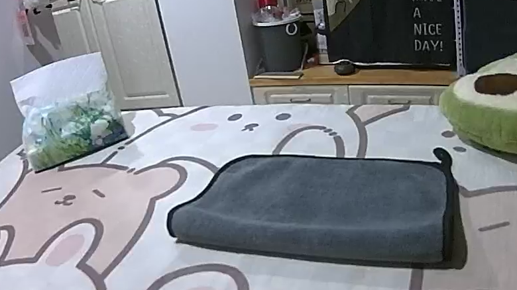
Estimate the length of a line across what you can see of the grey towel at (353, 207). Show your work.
Physical span ~ 30.3 cm
Edges: (176, 207), (457, 207)
Span in pixels = 457 - 176 = 281 px
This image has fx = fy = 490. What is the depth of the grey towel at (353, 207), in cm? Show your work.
Distance = focal length * physical span / span in pixels = 490 * 30.3 / 281 = 52.8 cm
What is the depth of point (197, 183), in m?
0.647
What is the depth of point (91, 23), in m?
2.538
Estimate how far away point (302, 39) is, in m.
2.442
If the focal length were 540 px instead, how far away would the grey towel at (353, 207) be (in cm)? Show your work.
Distance = focal length * physical span / span in pixels = 540 * 30.3 / 281 = 58.2 cm
